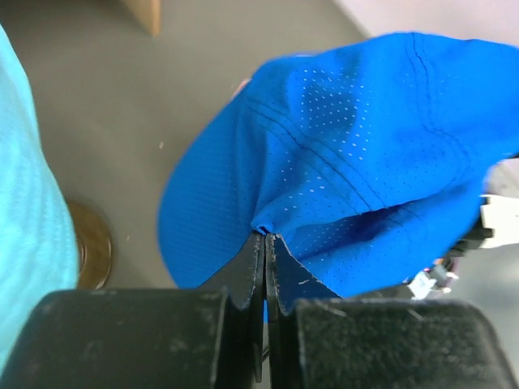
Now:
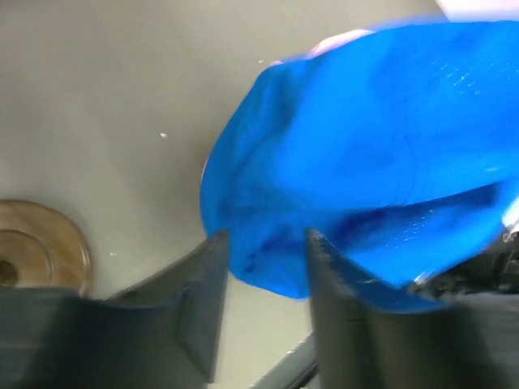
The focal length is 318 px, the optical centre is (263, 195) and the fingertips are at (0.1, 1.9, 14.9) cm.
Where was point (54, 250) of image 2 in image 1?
[86, 236]
